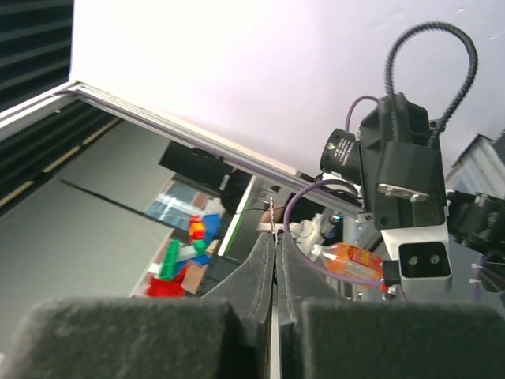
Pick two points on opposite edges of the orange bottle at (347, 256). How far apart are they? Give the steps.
Actual span ≈ 8.0 cm
Opposite edges: (343, 274), (351, 245)
Span in pixels = √((351 − 343)² + (274 − 245)²) = 30 px
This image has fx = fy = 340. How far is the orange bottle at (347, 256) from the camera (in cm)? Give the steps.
Depth = focal length × actual span ÷ span in pixels = 340 × 8.0 ÷ 30 = 90.7 cm
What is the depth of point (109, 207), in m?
3.161
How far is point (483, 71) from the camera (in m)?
0.695
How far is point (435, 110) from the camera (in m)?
0.754
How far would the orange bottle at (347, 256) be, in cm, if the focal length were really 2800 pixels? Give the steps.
Depth = focal length × actual span ÷ span in pixels = 2800 × 8.0 ÷ 30 = 746.7 cm
